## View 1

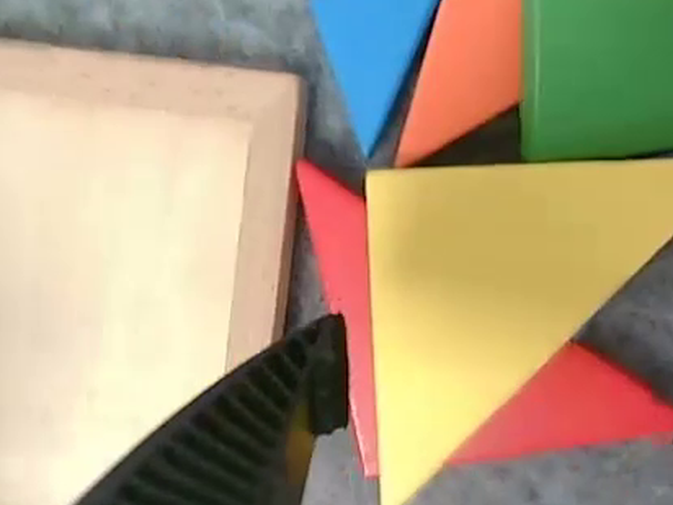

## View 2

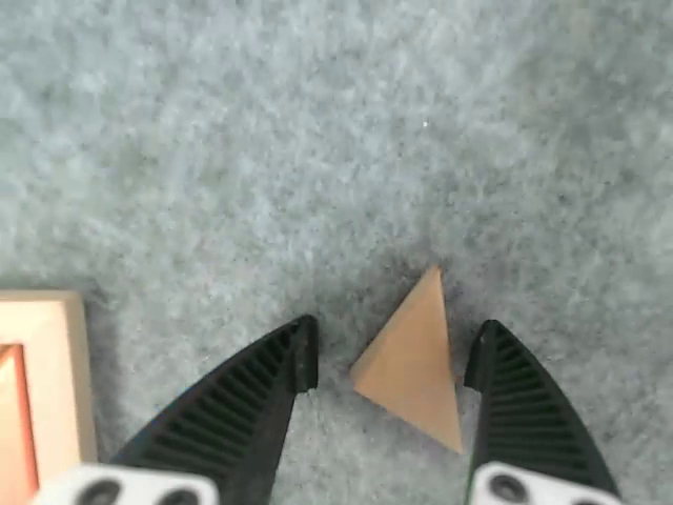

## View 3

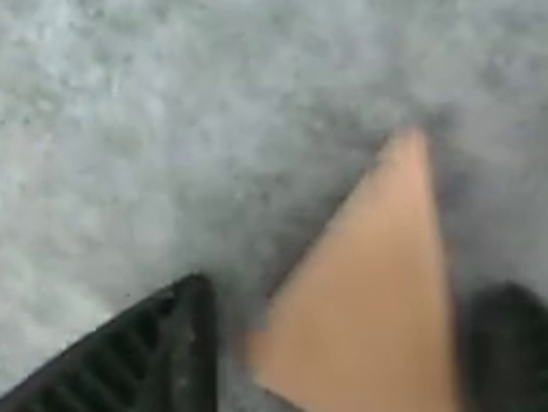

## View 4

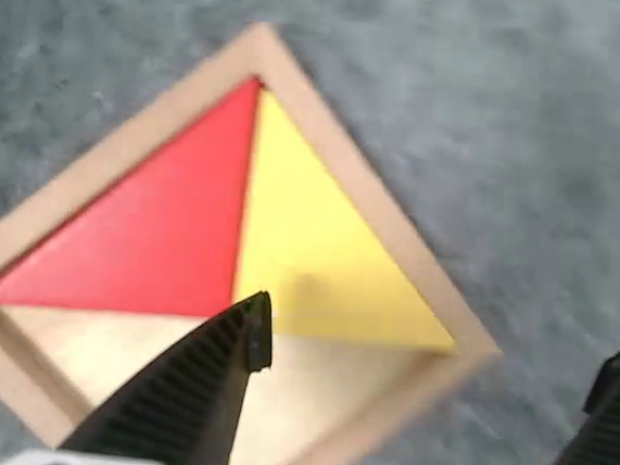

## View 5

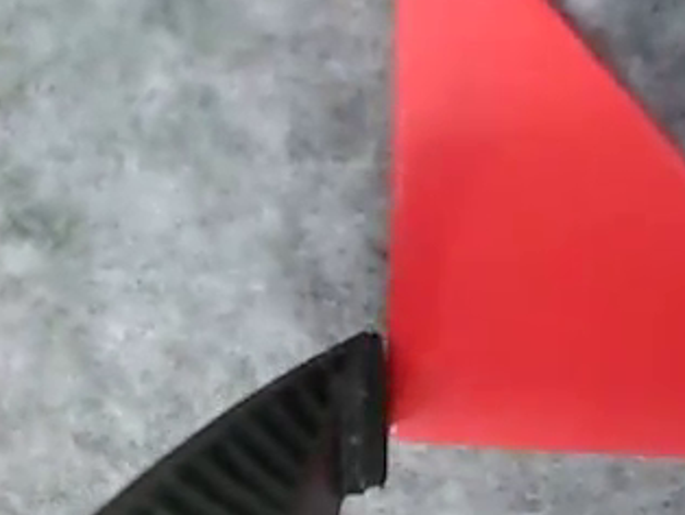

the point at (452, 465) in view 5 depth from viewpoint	13.3 cm
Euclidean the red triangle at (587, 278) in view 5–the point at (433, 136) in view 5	2.4 cm
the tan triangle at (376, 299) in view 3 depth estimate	13.3 cm
